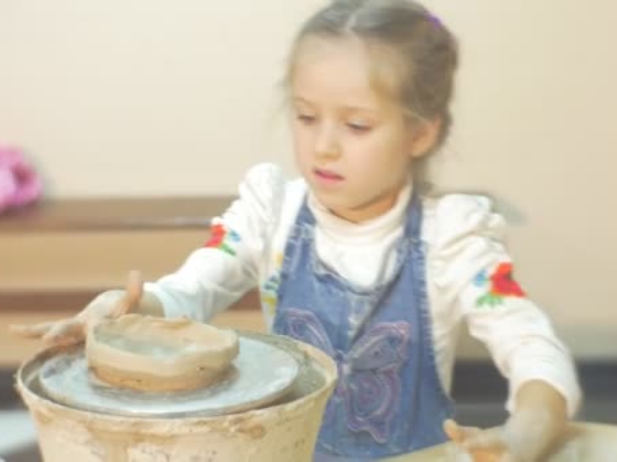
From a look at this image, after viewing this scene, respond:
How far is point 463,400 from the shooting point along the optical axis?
102 inches

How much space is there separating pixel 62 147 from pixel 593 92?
1283 mm

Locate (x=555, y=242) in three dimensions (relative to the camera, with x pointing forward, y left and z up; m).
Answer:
(2.63, -0.60, -0.03)

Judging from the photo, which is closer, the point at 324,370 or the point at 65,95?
the point at 324,370

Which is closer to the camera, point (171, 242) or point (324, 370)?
point (324, 370)

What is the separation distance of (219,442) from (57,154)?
2.07 m

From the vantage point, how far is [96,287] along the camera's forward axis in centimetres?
270

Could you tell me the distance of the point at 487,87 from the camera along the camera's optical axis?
2.56 metres

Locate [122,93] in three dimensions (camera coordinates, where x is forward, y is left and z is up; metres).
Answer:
(2.63, 0.45, 0.33)

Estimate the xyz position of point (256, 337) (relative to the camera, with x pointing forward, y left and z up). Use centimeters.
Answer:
(87, 4, -9)

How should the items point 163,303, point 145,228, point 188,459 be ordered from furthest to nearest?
point 145,228
point 163,303
point 188,459

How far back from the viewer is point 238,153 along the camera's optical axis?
264 cm

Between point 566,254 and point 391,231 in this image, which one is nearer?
point 391,231

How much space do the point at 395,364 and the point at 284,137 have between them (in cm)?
151

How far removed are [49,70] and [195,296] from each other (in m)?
1.64

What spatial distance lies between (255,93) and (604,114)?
83cm

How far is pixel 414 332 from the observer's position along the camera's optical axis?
1.14 m

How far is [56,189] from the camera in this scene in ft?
8.77

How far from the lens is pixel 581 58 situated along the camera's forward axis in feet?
8.31

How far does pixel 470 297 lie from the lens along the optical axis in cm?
108

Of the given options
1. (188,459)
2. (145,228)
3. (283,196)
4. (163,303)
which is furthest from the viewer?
(145,228)

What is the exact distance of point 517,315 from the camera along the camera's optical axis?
1026mm

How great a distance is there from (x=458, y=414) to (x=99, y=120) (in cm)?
111
